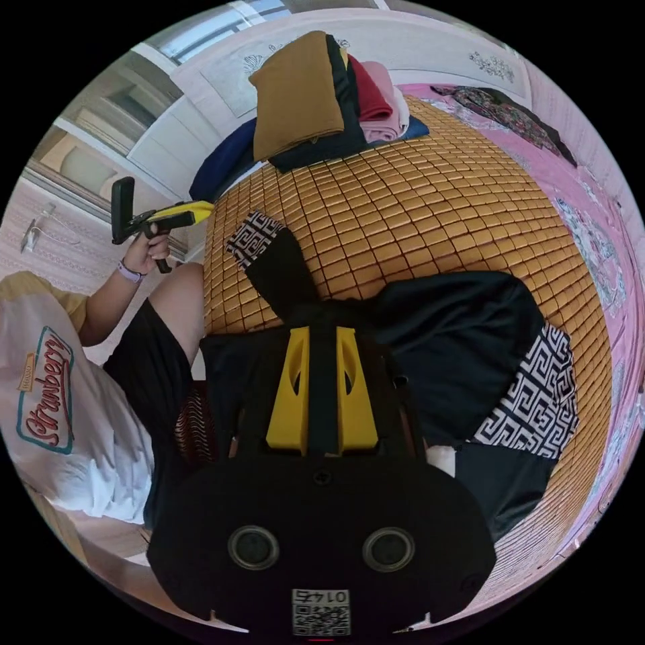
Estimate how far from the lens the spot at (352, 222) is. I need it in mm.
264 mm.
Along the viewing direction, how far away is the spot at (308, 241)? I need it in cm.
28.1 cm.
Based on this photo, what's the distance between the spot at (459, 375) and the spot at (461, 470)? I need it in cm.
12.9 cm.
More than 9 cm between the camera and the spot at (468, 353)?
Yes.
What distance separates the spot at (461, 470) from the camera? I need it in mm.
160 mm.
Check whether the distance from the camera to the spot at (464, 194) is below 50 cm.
Yes.
